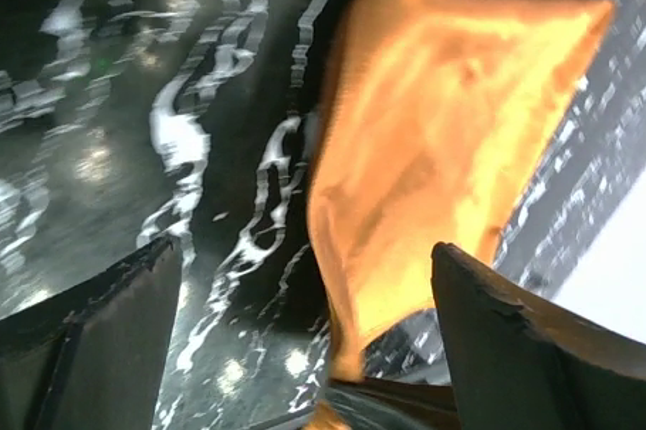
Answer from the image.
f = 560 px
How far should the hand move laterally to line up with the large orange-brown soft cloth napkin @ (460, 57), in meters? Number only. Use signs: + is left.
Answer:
-0.065
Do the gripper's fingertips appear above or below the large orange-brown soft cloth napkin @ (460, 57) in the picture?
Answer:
below
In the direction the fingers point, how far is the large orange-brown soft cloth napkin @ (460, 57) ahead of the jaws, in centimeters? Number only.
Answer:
11.8
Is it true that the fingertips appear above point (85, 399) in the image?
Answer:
yes
